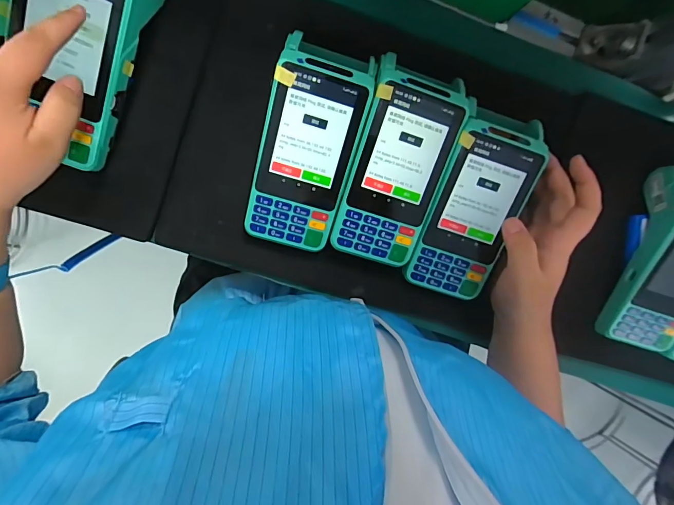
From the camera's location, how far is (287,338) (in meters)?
0.225

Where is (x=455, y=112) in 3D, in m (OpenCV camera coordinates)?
(0.093, -0.110, 0.300)

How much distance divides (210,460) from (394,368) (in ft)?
0.388

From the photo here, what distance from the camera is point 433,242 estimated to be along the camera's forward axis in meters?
0.339

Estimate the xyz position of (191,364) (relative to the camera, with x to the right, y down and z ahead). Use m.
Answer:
(-0.076, 0.059, 0.201)

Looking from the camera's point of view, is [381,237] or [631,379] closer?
[381,237]

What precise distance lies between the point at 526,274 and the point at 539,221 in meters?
0.072

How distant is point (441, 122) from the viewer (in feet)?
0.993

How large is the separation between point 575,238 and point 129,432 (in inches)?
12.77

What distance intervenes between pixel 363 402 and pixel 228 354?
76mm

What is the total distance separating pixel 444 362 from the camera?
0.810 ft

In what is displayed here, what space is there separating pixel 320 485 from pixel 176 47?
1.150 feet

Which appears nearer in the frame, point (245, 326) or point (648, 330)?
point (245, 326)

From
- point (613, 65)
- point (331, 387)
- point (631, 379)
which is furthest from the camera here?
point (631, 379)

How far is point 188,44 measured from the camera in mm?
333

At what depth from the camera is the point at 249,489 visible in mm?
155

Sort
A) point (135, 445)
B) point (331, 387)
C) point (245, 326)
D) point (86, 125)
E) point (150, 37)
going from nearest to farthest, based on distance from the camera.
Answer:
1. point (135, 445)
2. point (331, 387)
3. point (245, 326)
4. point (86, 125)
5. point (150, 37)

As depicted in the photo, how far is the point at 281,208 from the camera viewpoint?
322 millimetres

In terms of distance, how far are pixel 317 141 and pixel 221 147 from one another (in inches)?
3.68

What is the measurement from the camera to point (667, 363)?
15.51 inches

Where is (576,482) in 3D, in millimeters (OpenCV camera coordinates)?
(142, 137, 228)

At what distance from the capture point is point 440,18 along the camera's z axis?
38.7cm

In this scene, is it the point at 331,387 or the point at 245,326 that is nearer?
the point at 331,387
